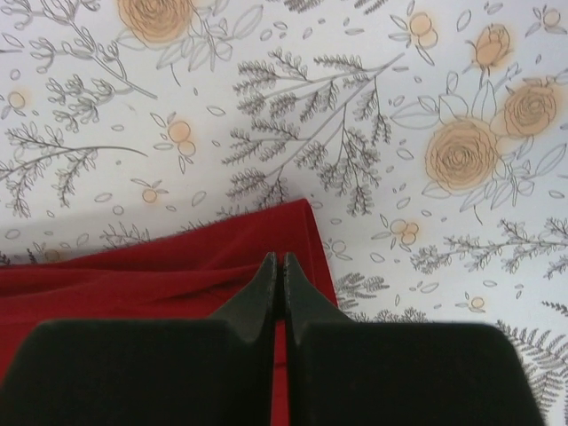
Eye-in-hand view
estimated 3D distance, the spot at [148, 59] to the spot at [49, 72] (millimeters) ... 57
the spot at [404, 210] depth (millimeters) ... 202
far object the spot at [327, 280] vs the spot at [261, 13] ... spot at [327, 280]
